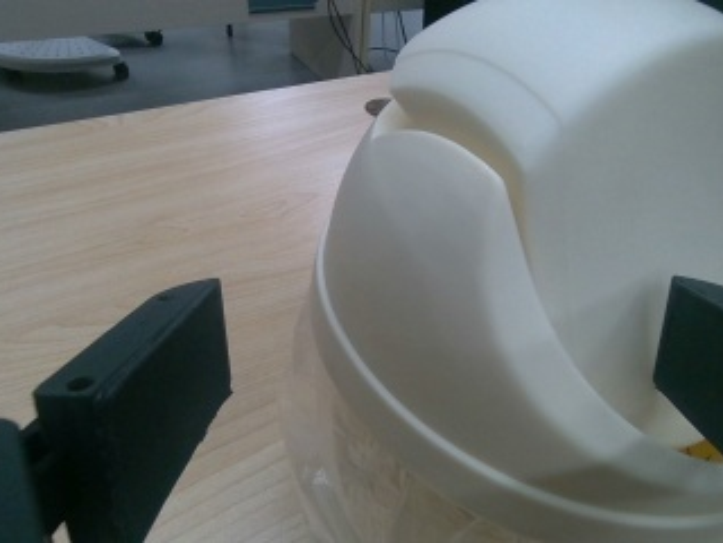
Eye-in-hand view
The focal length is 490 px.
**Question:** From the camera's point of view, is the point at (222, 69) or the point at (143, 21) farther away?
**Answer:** The point at (222, 69)

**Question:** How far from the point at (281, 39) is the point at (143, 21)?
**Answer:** 92 centimetres

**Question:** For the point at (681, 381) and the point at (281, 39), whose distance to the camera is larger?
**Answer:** The point at (281, 39)

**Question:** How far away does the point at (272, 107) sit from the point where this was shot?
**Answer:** 48 centimetres

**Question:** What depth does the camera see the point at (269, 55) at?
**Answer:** 203 centimetres

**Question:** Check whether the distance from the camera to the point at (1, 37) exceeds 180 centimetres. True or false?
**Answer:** False

